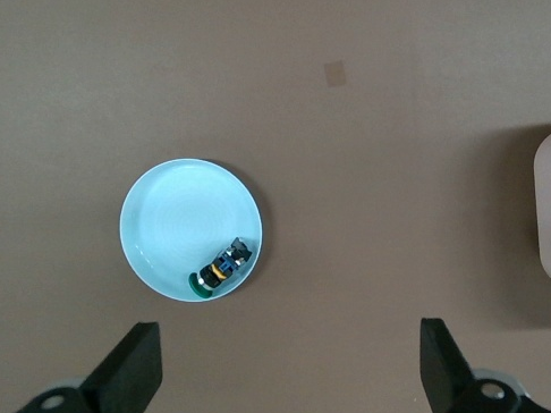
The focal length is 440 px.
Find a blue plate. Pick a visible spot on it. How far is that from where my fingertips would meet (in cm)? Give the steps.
Where the fingertips would meet: pixel (293, 327), depth ≈ 16.4 cm
Blue plate: pixel (176, 225), depth ≈ 57.4 cm
Forward = object depth − fingertip depth = 57.4 − 16.4 = 41.0 cm
Right of the fingertips ≈ -17.9 cm
Down from the fingertips ≈ 2.1 cm
Straight-line distance = √(forward² + right² + down²) = √(41.0² + (-17.9)² + 2.1²) = 44.8 cm
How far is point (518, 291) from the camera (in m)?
0.549
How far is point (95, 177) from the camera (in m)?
0.578
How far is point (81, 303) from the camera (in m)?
0.596
